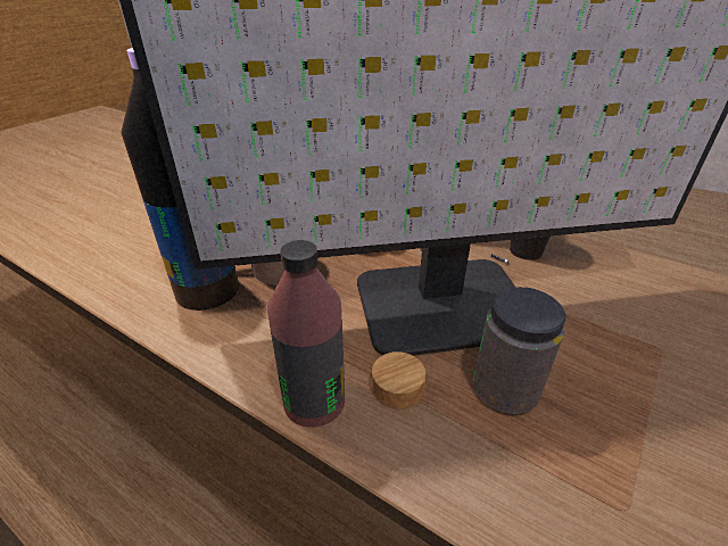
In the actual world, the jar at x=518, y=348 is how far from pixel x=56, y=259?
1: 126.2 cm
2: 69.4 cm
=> 2
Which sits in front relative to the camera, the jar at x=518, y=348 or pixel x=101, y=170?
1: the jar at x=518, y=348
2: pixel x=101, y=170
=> 1
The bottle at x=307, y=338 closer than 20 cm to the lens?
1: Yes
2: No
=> 2
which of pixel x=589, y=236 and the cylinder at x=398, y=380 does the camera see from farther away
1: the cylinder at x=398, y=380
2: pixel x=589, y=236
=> 2
